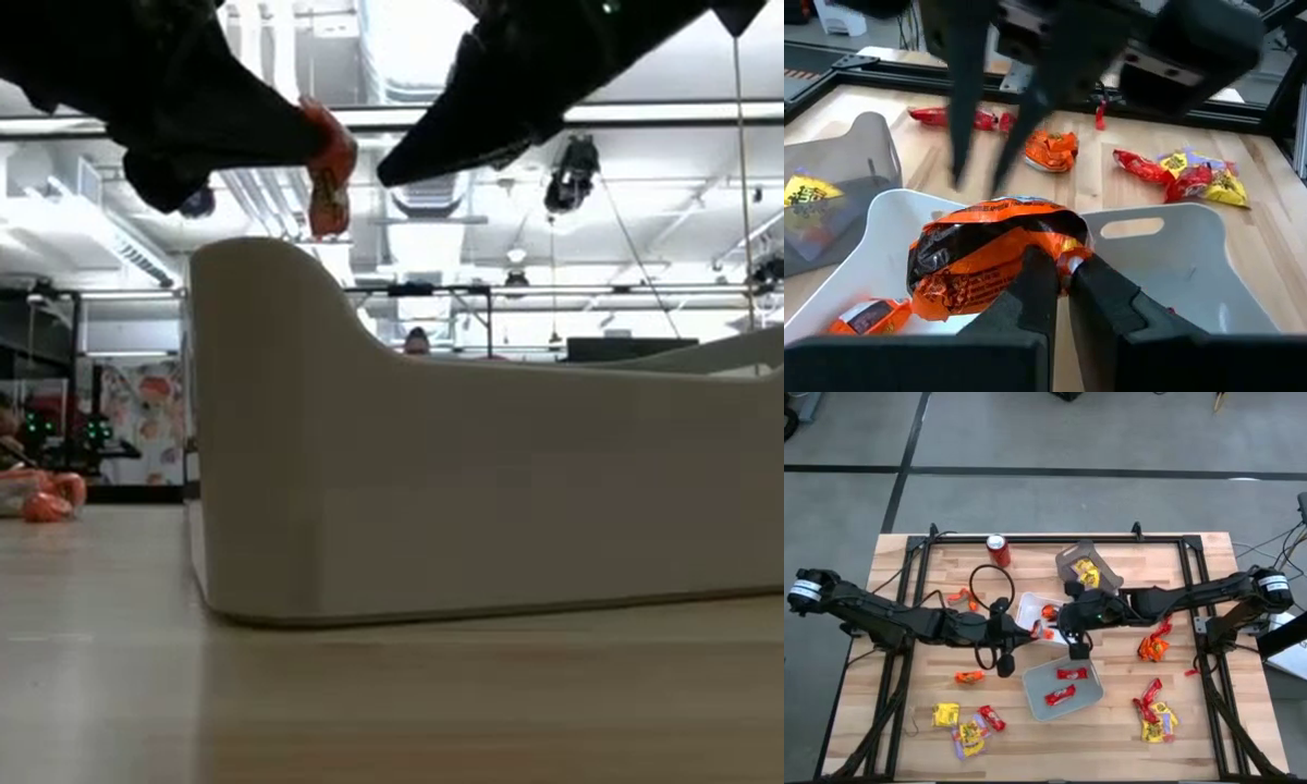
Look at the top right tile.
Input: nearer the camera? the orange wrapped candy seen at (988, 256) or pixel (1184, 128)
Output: orange wrapped candy seen at (988, 256)
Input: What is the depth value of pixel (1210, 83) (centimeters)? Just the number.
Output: 16.2
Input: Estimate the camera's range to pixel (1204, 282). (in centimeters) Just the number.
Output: 32.1
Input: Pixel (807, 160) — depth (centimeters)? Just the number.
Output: 36.6
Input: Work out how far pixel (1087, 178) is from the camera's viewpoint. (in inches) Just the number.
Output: 17.9
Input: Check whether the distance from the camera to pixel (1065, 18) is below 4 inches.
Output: Nope
